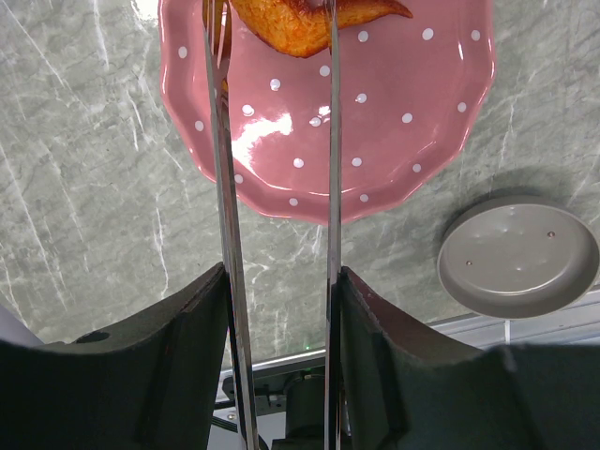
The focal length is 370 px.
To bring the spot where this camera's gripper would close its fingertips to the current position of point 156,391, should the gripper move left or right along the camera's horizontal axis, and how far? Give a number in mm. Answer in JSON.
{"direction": "left", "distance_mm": 22}

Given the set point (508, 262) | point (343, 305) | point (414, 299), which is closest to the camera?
point (343, 305)

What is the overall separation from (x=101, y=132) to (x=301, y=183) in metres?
0.146

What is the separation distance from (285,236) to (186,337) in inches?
8.59

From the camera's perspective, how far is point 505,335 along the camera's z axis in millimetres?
370

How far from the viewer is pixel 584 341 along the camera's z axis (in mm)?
371

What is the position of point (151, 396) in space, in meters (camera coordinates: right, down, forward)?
(-0.028, 0.032, 0.069)

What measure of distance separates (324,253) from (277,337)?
0.117m

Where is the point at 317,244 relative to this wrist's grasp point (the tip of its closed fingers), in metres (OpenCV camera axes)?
(0.022, -0.003, 0.161)

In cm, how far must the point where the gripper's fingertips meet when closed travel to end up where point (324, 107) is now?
13.3

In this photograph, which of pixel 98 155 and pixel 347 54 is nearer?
pixel 347 54

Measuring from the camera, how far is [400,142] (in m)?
0.251

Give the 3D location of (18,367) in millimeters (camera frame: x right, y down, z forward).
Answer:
(-32, 16, 41)

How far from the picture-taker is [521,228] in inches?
11.30

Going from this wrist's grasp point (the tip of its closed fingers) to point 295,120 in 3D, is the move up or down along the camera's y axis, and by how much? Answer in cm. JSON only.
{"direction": "up", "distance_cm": 8.8}

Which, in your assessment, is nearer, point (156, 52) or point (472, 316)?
point (156, 52)

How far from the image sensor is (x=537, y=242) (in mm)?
288

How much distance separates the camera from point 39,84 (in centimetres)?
24.1

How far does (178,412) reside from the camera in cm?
8.5

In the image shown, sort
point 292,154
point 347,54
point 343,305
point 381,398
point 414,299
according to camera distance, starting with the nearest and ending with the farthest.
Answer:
point 381,398
point 343,305
point 347,54
point 292,154
point 414,299

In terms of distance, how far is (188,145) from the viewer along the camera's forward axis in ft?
0.784

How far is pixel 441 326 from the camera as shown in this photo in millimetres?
364

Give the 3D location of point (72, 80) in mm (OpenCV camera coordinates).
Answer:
(-149, -97, 239)

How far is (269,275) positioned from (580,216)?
26.2 cm

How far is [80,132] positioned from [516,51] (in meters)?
0.297

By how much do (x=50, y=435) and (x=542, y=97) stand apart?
0.299 meters

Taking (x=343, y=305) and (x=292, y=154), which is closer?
(x=343, y=305)
